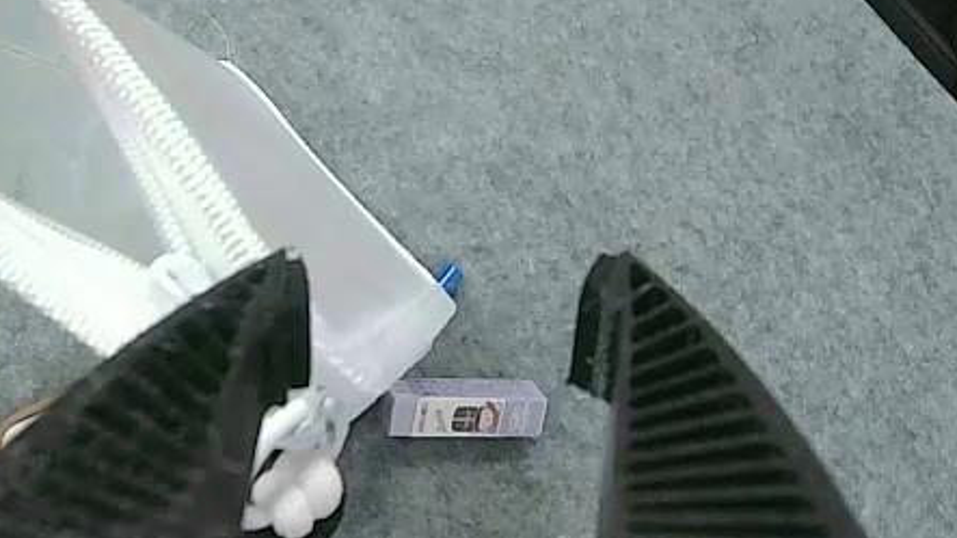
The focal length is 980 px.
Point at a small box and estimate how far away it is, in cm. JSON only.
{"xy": [467, 411], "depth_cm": 35.3}
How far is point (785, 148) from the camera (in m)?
0.451
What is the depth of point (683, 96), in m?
0.447
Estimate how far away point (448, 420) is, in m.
0.353
